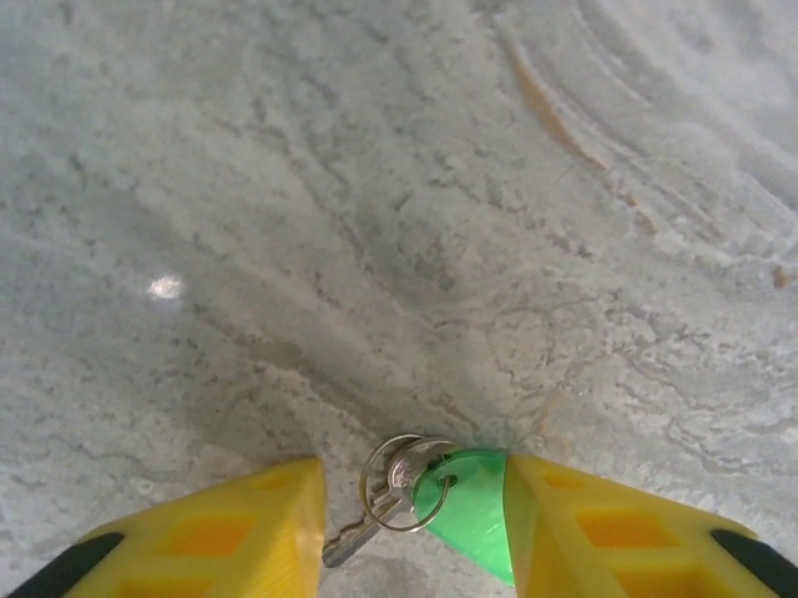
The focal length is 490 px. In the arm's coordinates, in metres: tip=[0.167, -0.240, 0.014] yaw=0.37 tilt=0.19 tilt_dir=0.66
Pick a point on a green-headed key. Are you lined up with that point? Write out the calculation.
Green-headed key: at (471, 496)
Going straight down, the gripper lands at: (409, 475)
Error right in the image ≈ 0.012 m
Error up in the image ≈ -0.007 m
Image right, in the arm's axes = (cos(yaw), sin(yaw)) = (cos(0.37), sin(0.37)) = (0.932, 0.362)
Image up, in the arm's axes = (-sin(yaw), cos(yaw)) = (-0.362, 0.932)
Move = error right · image right + error up · image up = 0.012 · (0.932, 0.362) + (-0.007) · (-0.362, 0.932) = (0.014, -0.002) m
Target = tip + move = (0.167, -0.240) + (0.014, -0.002) = (0.181, -0.242) m
Distance to move = √(0.014² + (-0.002)²) = 0.014 m
Lined up (within 0.02 m)? 0.014 < 0.02, so yes
